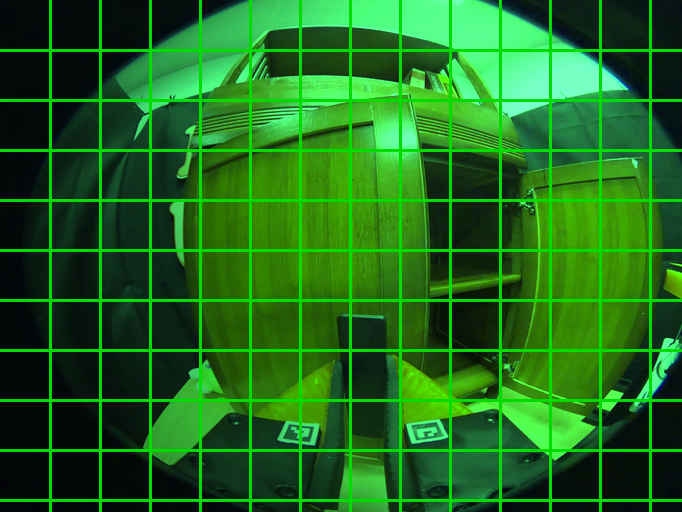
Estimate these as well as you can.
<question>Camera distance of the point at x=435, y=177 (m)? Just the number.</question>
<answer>0.39</answer>
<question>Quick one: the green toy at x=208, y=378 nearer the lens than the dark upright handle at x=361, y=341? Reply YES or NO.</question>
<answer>NO</answer>
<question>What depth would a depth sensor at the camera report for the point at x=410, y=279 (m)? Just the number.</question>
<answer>0.16</answer>
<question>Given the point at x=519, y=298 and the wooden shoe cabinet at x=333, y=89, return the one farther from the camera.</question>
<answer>point at x=519, y=298</answer>
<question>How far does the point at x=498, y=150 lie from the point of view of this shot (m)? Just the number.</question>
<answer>0.28</answer>
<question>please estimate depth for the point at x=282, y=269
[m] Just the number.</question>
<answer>0.19</answer>
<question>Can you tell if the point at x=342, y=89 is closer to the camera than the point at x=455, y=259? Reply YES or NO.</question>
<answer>YES</answer>
